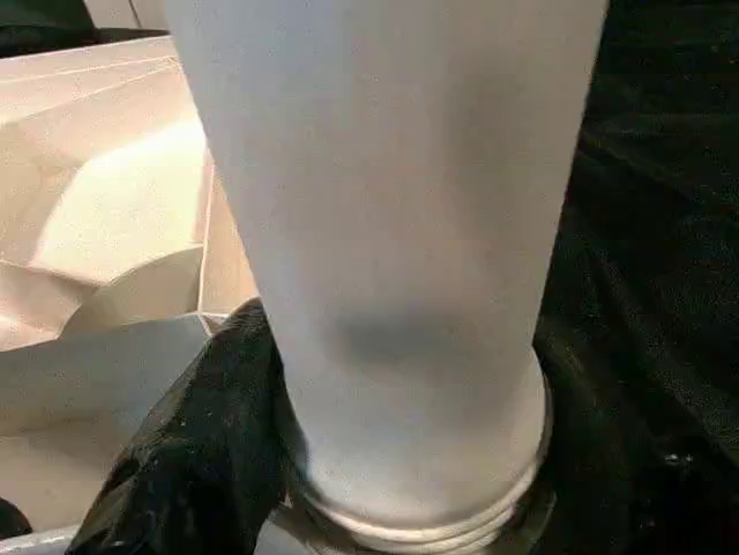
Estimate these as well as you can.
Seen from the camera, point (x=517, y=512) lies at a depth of seventy-seven millimetres.
